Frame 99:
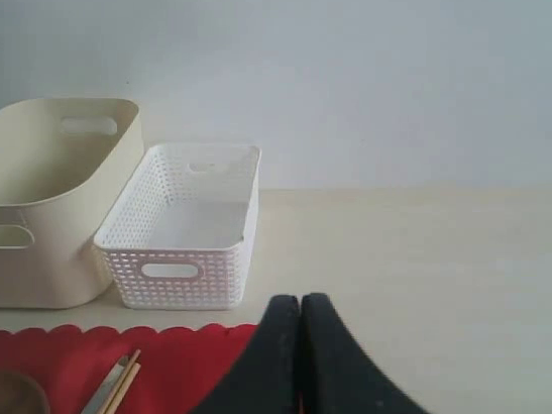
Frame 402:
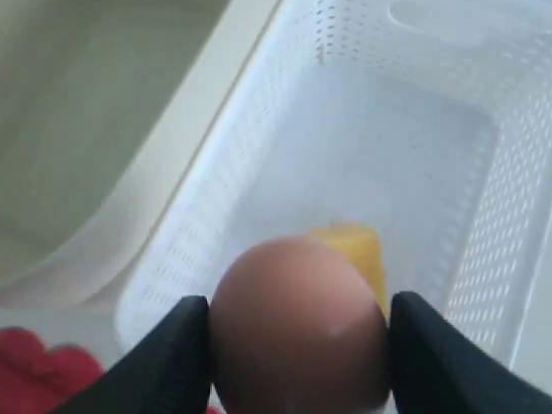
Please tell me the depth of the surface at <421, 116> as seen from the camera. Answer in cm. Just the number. 31.2
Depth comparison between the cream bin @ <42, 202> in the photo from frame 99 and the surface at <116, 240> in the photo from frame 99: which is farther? surface at <116, 240> in the photo from frame 99
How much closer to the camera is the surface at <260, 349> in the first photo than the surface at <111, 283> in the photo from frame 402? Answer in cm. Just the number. 12.0
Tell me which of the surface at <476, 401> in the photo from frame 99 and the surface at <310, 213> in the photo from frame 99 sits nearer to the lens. surface at <476, 401> in the photo from frame 99
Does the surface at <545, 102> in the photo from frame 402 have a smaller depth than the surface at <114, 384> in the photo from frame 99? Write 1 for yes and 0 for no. 1
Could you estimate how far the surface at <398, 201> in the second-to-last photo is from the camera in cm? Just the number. 67.8
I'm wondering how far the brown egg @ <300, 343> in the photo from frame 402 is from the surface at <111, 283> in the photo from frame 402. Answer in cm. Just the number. 13.6
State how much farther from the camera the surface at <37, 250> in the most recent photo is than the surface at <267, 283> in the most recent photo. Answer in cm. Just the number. 19.9
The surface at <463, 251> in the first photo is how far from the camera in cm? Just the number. 59.0
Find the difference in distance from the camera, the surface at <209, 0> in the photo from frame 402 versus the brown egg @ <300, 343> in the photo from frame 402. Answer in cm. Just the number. 24.7
